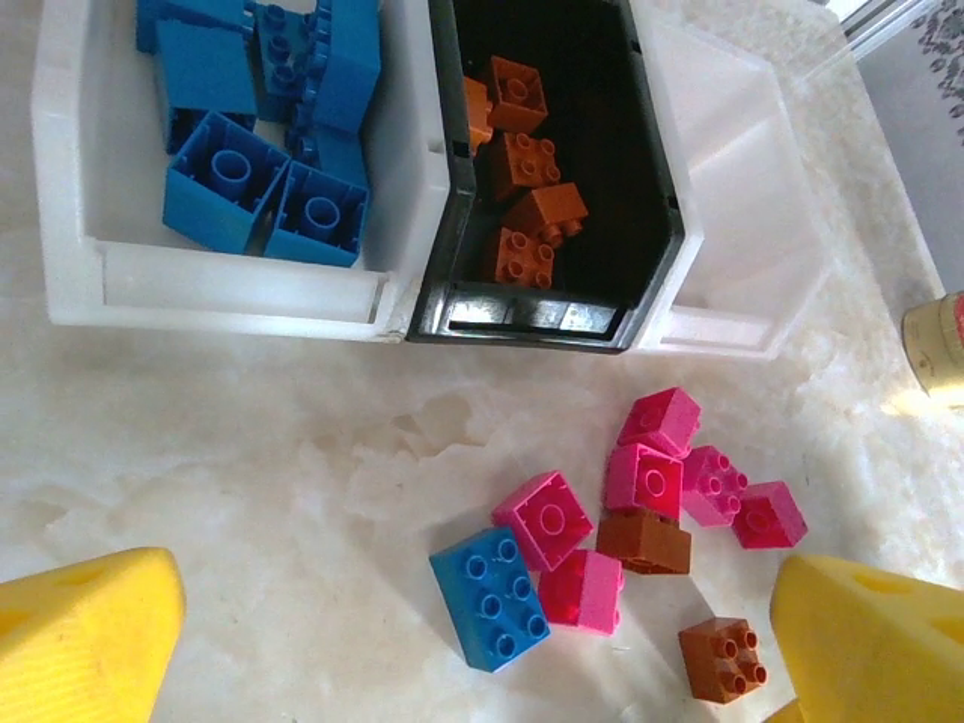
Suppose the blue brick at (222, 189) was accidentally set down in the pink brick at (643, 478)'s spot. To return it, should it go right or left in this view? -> left
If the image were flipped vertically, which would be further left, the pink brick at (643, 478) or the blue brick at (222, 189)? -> the blue brick
